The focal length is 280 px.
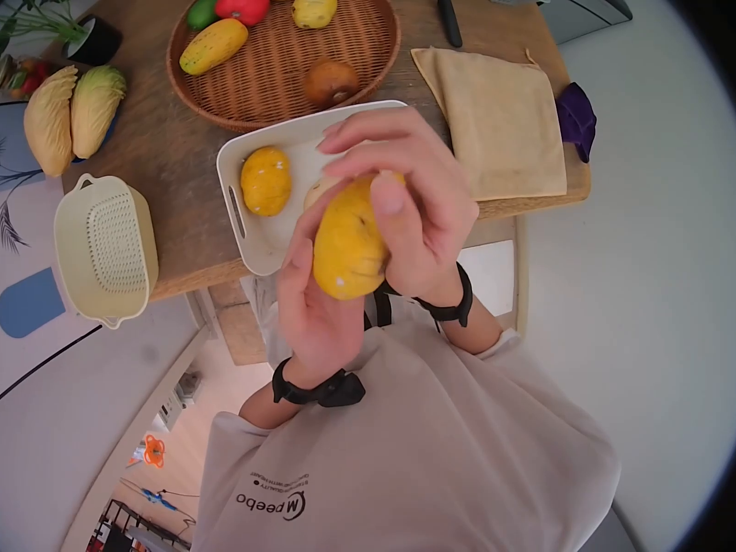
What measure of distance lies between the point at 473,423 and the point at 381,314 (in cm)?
20.5

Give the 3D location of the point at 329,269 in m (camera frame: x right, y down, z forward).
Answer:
(-0.024, -0.004, 0.175)

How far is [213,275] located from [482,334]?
1.336 ft

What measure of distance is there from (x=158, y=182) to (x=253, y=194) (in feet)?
0.619

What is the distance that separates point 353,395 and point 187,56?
49.6 cm

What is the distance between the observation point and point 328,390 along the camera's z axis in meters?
0.285

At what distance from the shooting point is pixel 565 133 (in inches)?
15.89

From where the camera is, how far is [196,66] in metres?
0.258

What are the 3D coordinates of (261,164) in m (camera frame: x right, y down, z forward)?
(-0.129, -0.140, 0.315)

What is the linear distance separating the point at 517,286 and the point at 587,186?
1009 mm

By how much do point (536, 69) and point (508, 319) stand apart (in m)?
1.356

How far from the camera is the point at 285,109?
0.345 meters

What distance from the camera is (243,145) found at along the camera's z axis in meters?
0.271

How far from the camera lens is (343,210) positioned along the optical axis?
15.9cm

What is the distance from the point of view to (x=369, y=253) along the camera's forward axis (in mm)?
167

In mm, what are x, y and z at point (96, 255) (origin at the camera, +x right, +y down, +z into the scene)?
(-500, -41, 343)

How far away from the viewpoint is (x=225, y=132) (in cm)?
34.3

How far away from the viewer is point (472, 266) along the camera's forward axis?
55.75 inches
